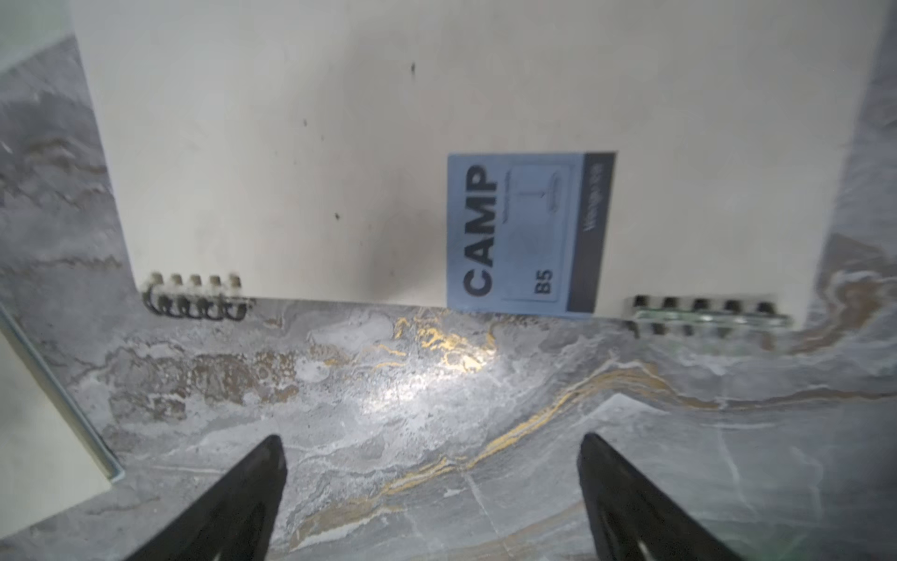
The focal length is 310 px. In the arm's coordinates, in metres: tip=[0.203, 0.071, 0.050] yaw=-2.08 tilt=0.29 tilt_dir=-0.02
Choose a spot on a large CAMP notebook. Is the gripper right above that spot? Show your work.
Large CAMP notebook: at (524, 156)
Going straight down, the gripper lands at: (452, 372)
Gap right in the picture: about 0.026 m
Gap up in the picture: about 0.085 m
Picture right, in the arm's axes = (cos(yaw), sin(yaw)) = (cos(-2.08), sin(-2.08)) = (-0.487, -0.873)
Picture up, in the arm's axes = (-sin(yaw), cos(yaw)) = (0.873, -0.487)
Move = gap right * picture right + gap up * picture up = 0.026 * (-0.487, -0.873) + 0.085 * (0.873, -0.487) = (0.062, -0.064) m
Target = tip + move = (0.203, 0.071) + (0.062, -0.064) = (0.265, 0.007) m
Distance to move = sqrt(0.062^2 + (-0.064)^2) = 0.089 m
Lined up (within 0.02 m)? 0.089 >= 0.02, so no
